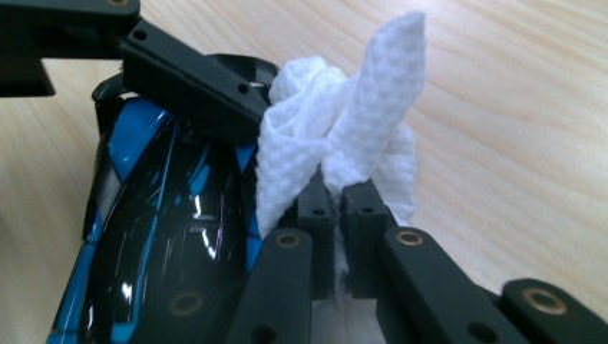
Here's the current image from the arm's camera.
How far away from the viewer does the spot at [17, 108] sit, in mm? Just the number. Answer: 161
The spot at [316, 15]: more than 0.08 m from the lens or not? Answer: yes
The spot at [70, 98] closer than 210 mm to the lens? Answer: yes
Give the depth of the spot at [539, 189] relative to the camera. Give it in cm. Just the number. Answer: 10.7
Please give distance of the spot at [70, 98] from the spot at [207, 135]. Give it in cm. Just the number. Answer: 11.2
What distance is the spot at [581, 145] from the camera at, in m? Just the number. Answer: 0.112
